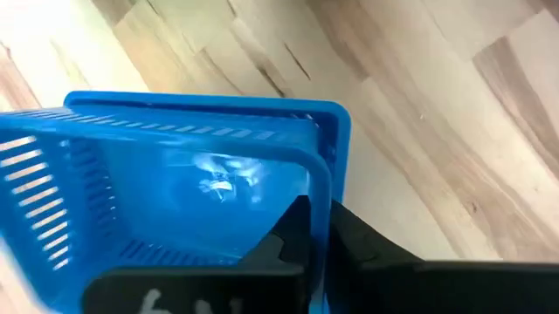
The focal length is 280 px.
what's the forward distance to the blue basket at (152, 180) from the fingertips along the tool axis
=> 0.059 metres
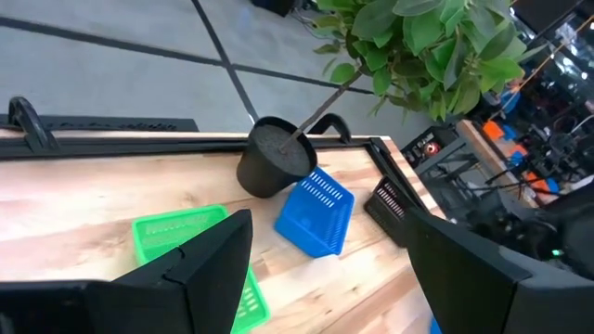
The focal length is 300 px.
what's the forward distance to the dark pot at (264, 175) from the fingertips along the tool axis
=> 0.337 metres
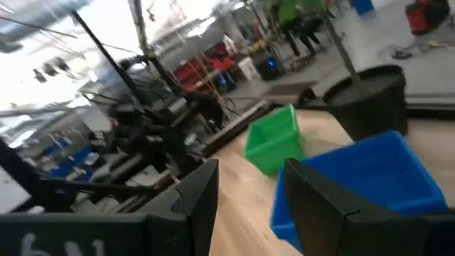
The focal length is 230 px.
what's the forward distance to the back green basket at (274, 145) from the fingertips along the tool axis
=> 0.297 metres
